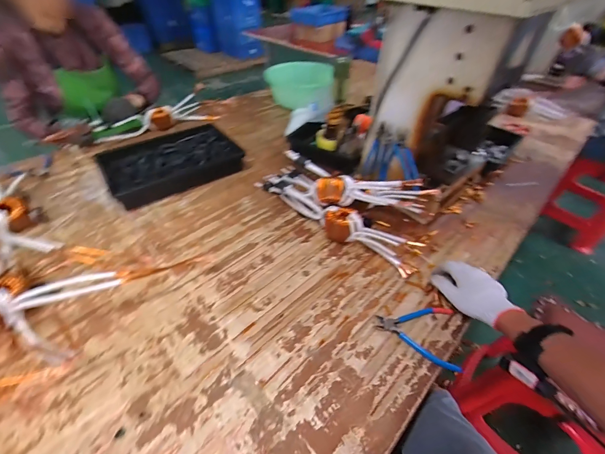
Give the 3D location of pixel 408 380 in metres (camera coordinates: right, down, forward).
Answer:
(0.173, 0.251, 0.464)

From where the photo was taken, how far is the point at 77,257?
0.60 m

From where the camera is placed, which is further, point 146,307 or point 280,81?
point 280,81

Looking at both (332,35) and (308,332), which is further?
(332,35)

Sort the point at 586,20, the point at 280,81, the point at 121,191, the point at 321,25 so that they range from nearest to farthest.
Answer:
the point at 121,191, the point at 280,81, the point at 586,20, the point at 321,25

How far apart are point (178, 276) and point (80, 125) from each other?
70.1 cm

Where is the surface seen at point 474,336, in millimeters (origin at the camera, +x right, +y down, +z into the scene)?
(807, 510, 1330)

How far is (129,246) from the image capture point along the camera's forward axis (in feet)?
2.16

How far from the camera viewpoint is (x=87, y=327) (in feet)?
1.70

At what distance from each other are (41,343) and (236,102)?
3.342 ft

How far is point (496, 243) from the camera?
72.9 centimetres

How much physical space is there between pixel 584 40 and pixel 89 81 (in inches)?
76.60

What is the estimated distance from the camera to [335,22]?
7.245 feet

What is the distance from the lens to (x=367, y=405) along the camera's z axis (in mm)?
434

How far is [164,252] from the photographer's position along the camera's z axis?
2.128ft

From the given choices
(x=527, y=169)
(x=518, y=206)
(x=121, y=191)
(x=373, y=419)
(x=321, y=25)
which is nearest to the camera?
(x=373, y=419)

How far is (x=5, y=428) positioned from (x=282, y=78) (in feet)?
4.24

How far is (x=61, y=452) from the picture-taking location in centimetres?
38.9

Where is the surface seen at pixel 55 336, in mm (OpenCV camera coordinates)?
(-440, 195, 506)

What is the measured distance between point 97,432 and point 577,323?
4.077ft

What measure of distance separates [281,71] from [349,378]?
119.9 centimetres

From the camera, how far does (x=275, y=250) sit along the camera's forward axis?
659 mm

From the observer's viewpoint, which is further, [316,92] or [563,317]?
[316,92]
